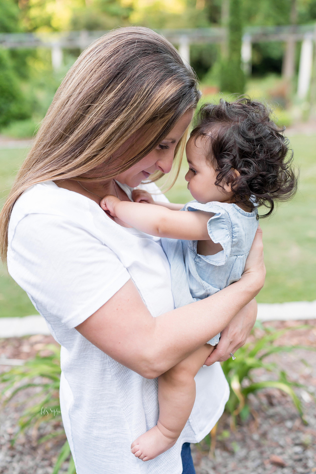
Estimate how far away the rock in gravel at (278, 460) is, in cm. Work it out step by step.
Edge pixels: (269, 457), (286, 464)
Actual span ≈ 10.1 cm
Span in the image = √((286 - 269)² + (464 - 457)²) = 18 px
Focal length ≈ 380 px
Depth = focal length · actual span / span in the image = 380 · 10.1 / 18 = 213.2 cm
